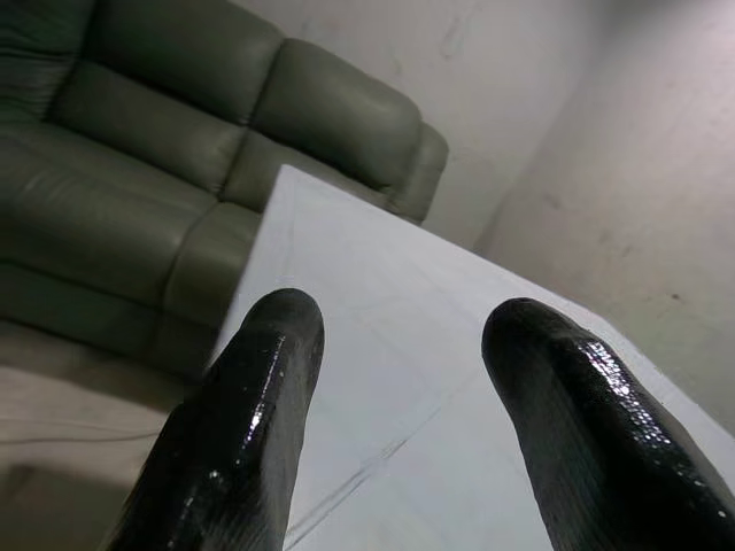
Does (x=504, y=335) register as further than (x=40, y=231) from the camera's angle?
No

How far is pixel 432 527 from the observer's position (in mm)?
219

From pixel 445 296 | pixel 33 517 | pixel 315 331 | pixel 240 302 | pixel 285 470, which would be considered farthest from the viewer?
pixel 33 517

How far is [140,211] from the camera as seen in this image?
35.36 inches

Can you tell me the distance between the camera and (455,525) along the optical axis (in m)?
0.228

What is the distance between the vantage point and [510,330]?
0.304ft

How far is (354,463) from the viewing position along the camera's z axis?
0.756 feet

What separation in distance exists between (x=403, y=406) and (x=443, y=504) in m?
0.072

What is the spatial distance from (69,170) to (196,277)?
337mm

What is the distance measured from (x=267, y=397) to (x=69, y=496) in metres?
0.964

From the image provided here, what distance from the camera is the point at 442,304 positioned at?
1.722ft

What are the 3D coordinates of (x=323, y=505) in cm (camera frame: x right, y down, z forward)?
(-2.0, 10.0, 19.9)

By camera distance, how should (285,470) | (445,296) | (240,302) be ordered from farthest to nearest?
(445,296), (240,302), (285,470)

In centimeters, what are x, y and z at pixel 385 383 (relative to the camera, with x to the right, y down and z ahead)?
(1.1, 7.3, 31.2)

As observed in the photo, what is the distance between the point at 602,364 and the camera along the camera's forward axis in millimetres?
70

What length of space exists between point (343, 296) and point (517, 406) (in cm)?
32.2

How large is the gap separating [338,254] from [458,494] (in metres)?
0.301

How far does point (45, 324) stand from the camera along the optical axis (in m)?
0.900

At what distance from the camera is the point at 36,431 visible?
829 millimetres

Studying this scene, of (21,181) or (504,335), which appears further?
(21,181)

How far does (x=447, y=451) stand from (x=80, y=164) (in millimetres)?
993

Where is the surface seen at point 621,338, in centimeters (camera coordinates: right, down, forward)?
(47.6, 11.5, 85.7)

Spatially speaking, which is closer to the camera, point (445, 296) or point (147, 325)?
point (445, 296)
